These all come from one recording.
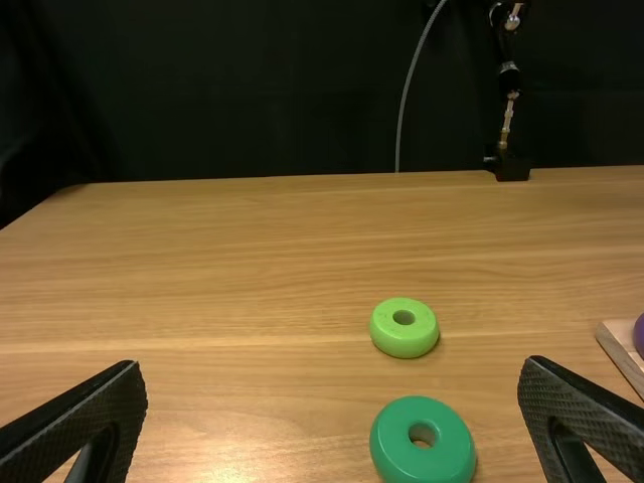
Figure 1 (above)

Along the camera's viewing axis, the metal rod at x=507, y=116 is 22.7 in out.
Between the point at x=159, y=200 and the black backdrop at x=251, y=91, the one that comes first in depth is the point at x=159, y=200.
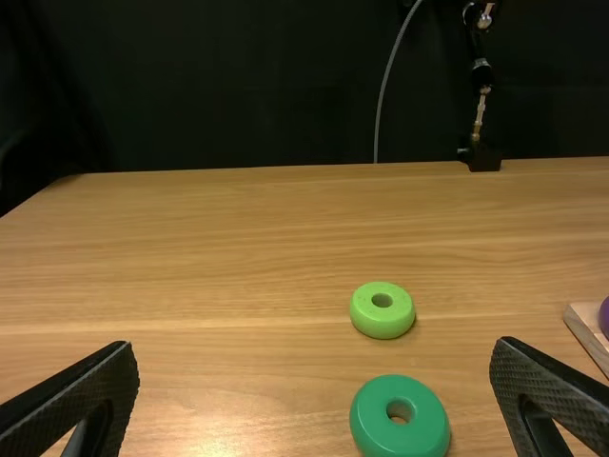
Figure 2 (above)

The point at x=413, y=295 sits 13.1 in from the camera.
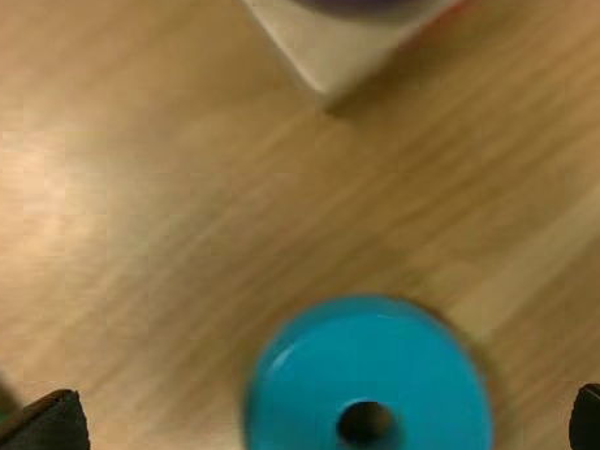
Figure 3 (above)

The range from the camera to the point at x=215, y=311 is 5.5 in.
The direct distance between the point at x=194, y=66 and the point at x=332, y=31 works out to 1.7 in.
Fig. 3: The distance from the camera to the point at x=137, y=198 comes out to 5.6 in.
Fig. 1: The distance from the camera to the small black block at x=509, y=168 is 22.1 in.
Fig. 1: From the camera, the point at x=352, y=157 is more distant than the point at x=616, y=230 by 11.1 in.
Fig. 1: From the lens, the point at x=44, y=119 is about 24.2 in away.
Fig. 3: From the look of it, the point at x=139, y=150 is 5.6 in from the camera.
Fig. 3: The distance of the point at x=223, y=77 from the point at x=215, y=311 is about 2.5 in.
